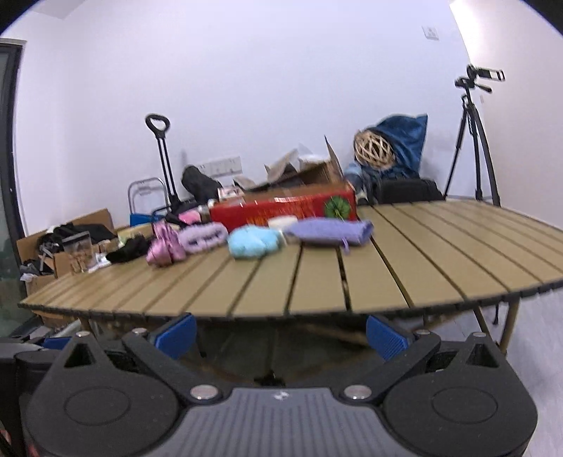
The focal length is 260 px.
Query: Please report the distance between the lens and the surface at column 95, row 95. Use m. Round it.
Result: 1.23 metres
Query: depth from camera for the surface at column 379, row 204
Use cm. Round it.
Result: 72 centimetres
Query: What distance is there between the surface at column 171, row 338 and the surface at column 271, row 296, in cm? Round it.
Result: 19 centimetres
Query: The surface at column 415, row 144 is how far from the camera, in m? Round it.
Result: 0.96 metres
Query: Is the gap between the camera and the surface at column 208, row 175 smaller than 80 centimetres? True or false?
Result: False
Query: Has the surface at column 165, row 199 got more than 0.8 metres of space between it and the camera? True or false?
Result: True
